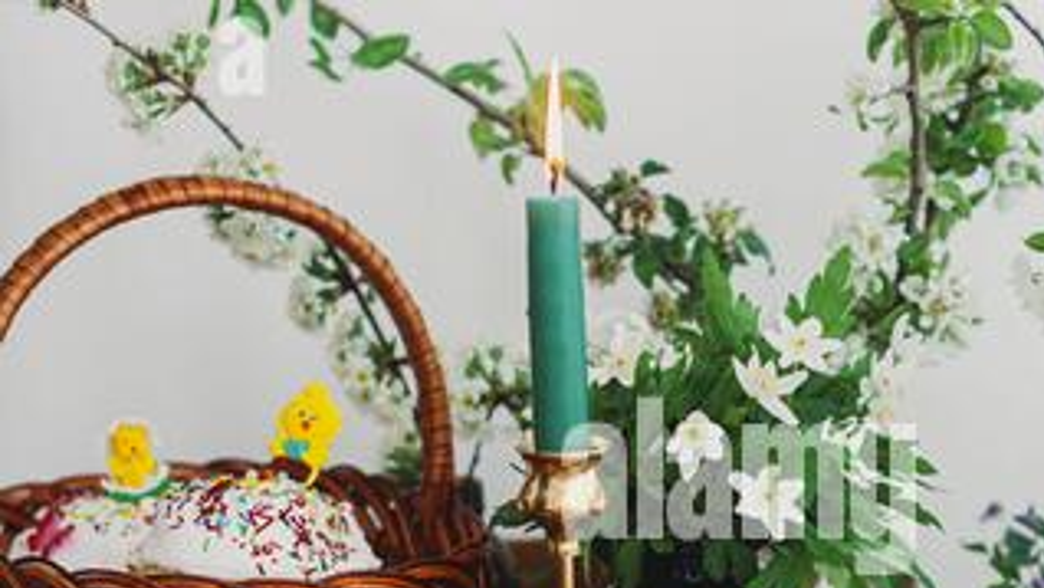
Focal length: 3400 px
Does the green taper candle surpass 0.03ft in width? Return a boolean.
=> true
